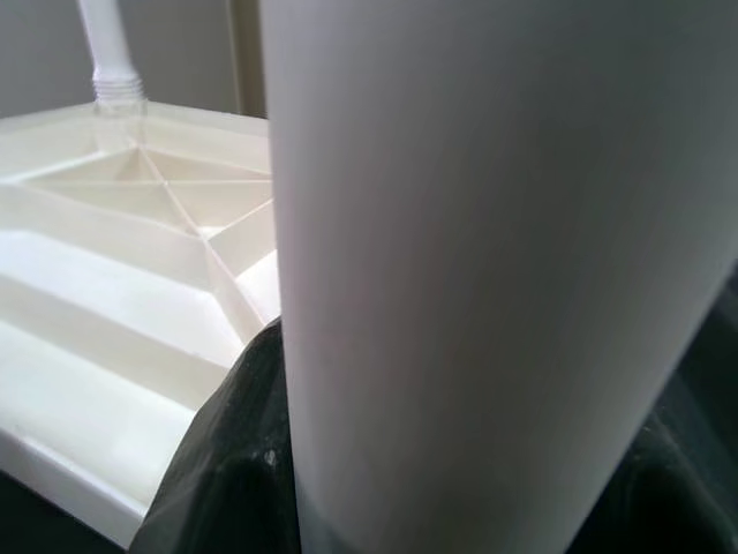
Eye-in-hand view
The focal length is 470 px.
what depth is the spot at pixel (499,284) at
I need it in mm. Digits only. 49
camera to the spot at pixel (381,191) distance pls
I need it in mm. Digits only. 48
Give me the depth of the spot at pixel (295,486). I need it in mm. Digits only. 61
